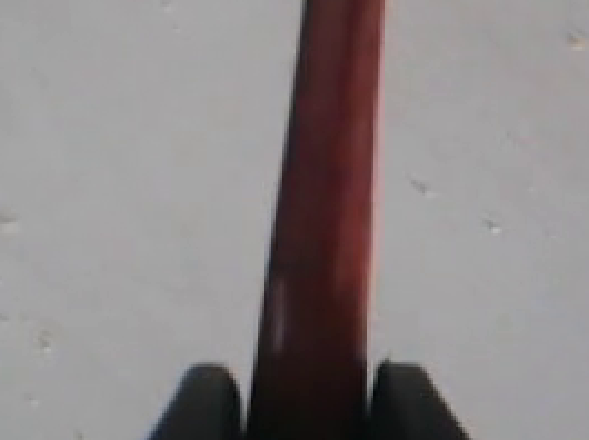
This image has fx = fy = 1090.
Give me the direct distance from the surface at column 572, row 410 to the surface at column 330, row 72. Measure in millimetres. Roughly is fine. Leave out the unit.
159
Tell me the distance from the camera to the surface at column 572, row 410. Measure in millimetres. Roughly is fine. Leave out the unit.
249
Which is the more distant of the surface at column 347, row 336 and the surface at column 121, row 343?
surface at column 121, row 343
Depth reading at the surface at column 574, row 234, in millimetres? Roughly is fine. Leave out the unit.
236
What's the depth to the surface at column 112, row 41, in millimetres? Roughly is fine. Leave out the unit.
251
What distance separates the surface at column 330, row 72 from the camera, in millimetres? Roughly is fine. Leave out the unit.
114
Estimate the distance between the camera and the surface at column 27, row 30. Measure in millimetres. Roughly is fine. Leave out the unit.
256
